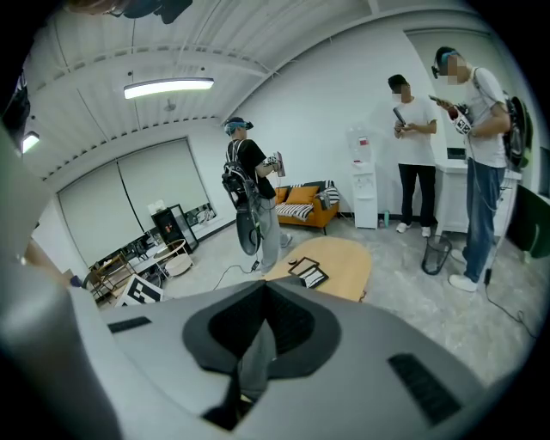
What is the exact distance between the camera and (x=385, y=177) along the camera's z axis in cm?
122.0

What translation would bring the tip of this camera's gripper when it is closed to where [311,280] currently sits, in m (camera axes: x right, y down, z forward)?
(0.197, 0.230, 0.460)

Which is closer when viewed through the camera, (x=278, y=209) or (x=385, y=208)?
(x=385, y=208)

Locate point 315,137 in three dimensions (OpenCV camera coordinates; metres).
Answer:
(0.637, -1.174, 1.621)

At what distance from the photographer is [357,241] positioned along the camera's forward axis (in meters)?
1.28

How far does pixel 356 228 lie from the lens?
4.926 feet

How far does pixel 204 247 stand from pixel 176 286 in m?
1.00

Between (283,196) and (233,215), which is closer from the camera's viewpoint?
(283,196)

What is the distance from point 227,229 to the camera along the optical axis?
2.95 metres

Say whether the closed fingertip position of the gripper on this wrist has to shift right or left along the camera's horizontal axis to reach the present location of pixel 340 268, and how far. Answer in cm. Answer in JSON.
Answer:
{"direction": "right", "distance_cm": 35.5}

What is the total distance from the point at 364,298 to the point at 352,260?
421mm

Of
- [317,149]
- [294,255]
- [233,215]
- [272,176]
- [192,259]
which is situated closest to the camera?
[294,255]

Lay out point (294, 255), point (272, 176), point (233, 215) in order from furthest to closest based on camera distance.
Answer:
point (233, 215), point (272, 176), point (294, 255)

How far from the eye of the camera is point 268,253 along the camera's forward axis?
4.074 feet

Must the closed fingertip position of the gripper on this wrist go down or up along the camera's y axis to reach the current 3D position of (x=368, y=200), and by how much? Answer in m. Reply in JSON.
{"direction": "up", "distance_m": 0.278}

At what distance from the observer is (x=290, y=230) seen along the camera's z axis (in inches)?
78.55

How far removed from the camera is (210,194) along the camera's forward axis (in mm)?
2804

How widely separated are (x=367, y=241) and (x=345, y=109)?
62.83 inches

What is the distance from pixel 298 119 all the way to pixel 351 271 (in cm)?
207.1

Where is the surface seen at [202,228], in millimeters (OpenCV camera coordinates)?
(-1544, 176, 2735)

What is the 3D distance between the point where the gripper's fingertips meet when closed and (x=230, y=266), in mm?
1651

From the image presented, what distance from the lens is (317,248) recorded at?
0.79 meters

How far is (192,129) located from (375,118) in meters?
3.34

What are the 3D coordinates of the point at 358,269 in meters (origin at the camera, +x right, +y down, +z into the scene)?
(0.422, 0.236, 0.536)

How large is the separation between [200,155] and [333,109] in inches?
106.39

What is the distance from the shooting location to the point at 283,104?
1.66 metres

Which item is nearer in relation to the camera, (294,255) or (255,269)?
(294,255)
